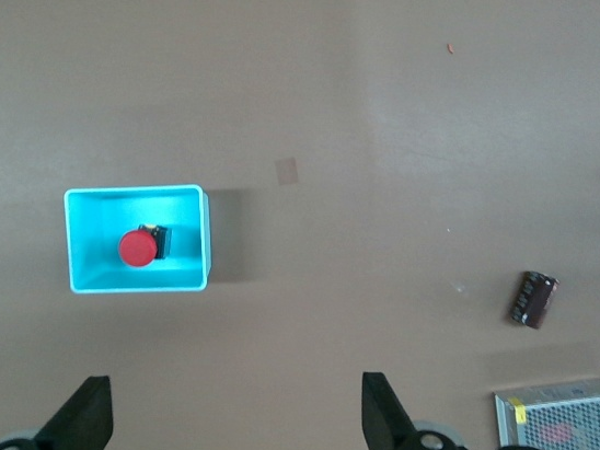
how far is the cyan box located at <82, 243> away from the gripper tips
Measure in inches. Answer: 14.0 in
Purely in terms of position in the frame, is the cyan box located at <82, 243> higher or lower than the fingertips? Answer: higher
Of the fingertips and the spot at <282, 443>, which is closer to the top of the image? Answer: the fingertips
